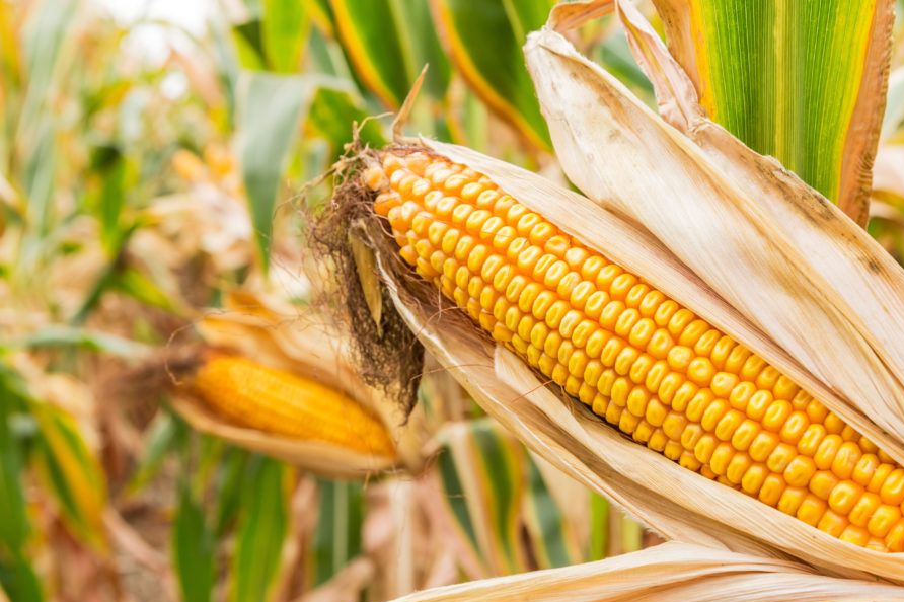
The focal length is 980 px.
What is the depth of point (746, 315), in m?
0.223
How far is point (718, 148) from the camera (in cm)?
22.1
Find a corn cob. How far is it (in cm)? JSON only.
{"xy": [655, 363], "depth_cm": 22.9}
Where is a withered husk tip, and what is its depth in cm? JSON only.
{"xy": [348, 282], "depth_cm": 27.2}
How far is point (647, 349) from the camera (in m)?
0.229
